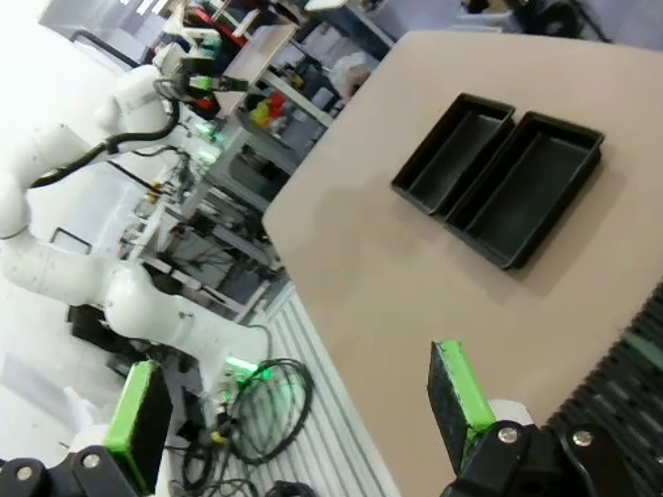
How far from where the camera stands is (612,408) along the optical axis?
1.059 ft

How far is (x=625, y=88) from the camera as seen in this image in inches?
18.92

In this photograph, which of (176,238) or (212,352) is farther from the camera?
(176,238)

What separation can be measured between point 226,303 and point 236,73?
144.1 cm

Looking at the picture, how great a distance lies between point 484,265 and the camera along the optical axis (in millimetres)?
541

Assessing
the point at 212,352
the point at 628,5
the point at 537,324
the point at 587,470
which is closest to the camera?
the point at 587,470

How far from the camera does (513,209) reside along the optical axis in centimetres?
54.4

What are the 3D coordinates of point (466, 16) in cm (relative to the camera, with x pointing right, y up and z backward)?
(79.9, 135.4, -247.1)

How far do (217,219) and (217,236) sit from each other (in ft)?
0.58

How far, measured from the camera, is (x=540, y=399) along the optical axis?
40.0cm

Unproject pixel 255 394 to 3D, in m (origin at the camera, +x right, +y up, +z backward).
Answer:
(-0.170, -0.328, -1.020)

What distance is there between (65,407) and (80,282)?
0.49 meters

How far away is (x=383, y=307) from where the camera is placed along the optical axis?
64.5 centimetres

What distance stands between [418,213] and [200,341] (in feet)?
1.86

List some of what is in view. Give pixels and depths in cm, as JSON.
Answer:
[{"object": "trays", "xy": [452, 154], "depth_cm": 69.0}]

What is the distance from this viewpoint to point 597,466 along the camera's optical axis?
8.1 cm

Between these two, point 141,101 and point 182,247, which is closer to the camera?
point 141,101

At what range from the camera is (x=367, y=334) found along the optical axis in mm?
638
